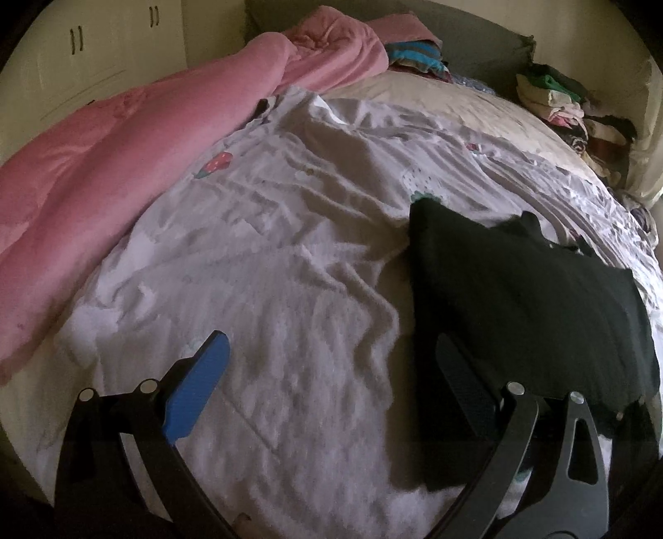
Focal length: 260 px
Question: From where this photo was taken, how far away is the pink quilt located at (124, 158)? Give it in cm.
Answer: The depth is 21.1 cm.

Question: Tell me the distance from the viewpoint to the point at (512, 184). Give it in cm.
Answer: Looks like 32.0 cm.

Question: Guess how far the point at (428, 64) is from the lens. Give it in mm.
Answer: 1034 mm.

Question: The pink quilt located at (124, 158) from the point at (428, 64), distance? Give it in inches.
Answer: Roughly 59.8 in in a straight line.

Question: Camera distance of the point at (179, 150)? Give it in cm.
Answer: I'd say 27.1 cm.

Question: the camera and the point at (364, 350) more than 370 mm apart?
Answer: No.

